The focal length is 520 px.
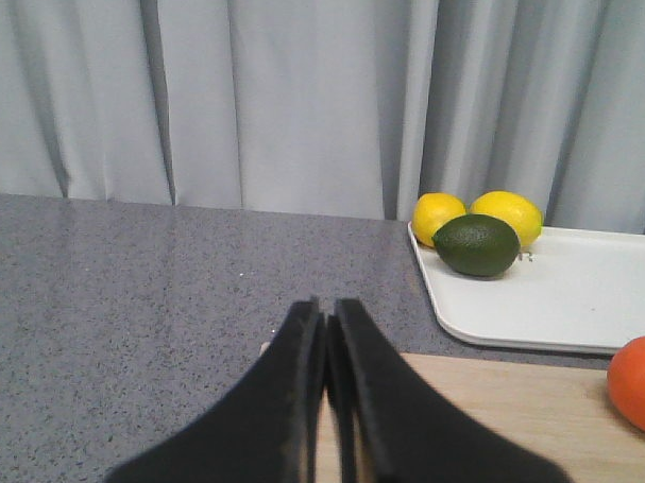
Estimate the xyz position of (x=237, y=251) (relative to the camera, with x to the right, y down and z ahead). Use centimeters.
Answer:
(-9.5, 1.1, 58.3)

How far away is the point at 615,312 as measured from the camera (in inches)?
20.06

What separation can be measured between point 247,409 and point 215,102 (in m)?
0.600

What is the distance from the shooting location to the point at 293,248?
0.600 metres

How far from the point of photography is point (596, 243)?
666 millimetres

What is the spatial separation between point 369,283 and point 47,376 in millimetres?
293

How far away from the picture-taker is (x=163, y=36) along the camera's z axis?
0.594 meters

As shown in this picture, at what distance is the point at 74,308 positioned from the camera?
458 mm

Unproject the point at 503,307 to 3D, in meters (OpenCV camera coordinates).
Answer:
(0.173, 0.063, 0.503)

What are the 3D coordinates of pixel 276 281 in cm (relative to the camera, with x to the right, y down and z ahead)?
(-4.6, 4.0, 52.4)

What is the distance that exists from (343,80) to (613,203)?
39.9 centimetres

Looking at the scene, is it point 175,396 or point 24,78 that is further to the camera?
point 24,78

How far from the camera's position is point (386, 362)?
91 mm

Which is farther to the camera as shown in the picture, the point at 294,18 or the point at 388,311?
the point at 294,18

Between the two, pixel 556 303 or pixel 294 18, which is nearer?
pixel 556 303

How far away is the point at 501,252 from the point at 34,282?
44.8 cm

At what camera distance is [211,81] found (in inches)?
24.31

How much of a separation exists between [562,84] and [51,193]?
0.668 metres

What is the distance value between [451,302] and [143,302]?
0.937 ft

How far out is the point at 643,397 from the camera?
1.079 feet

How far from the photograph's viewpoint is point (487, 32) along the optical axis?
610 millimetres

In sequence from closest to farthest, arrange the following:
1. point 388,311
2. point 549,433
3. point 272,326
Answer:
point 549,433 < point 272,326 < point 388,311

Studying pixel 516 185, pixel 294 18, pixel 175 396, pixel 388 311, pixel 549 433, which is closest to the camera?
pixel 549 433
